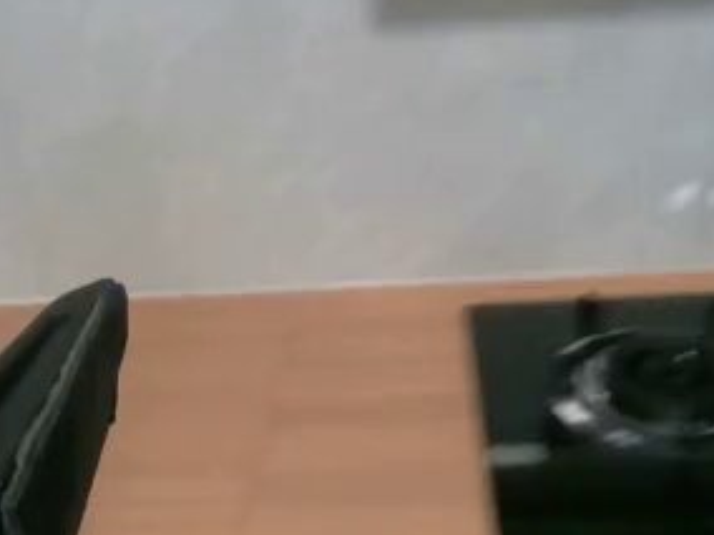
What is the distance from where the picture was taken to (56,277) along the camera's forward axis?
997 millimetres

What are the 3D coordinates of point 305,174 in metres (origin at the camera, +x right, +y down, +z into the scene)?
(-0.057, -0.103, 0.938)

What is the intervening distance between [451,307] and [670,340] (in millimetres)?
234

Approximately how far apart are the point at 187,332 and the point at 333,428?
0.812 feet

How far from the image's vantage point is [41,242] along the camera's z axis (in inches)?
39.29

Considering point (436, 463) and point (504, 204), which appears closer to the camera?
point (436, 463)

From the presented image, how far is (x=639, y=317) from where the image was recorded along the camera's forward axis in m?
0.851

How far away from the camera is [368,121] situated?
90.7 centimetres

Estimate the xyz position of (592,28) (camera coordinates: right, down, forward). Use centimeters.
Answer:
(24.1, -24.4, 85.4)

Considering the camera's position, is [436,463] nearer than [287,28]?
Yes

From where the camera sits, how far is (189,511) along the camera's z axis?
647mm

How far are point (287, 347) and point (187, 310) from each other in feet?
0.514

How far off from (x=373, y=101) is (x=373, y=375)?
299 millimetres

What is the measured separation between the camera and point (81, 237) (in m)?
0.991

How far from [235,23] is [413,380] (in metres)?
0.409

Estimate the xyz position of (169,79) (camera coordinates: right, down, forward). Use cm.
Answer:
(-19.9, -20.0, 89.6)

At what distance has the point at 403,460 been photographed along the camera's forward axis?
680mm

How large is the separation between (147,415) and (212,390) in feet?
0.216

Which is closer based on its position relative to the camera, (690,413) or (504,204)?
(690,413)

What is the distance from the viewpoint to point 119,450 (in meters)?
0.722

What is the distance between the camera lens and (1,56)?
0.896m
